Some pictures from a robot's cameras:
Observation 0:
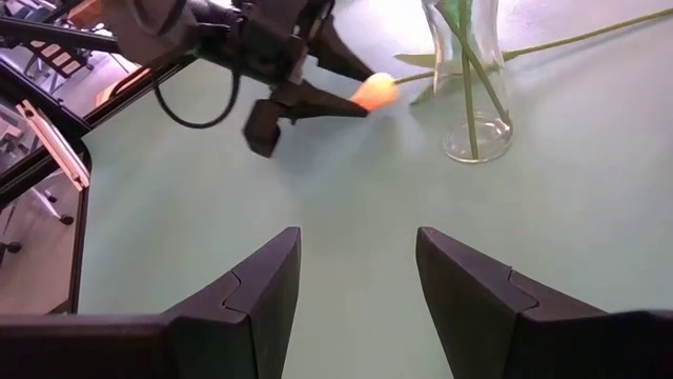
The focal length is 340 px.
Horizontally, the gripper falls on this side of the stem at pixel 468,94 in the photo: left
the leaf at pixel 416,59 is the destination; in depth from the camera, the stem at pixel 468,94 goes farther
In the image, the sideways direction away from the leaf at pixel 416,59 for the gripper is left.
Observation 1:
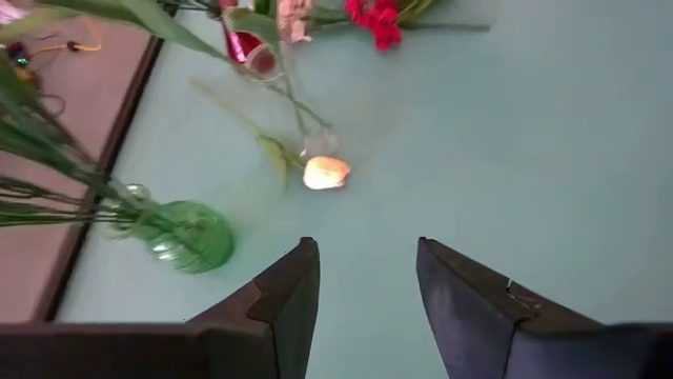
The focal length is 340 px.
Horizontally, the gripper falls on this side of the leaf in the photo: right
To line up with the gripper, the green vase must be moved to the right in this image.
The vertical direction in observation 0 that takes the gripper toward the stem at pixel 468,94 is up.
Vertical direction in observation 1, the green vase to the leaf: up.
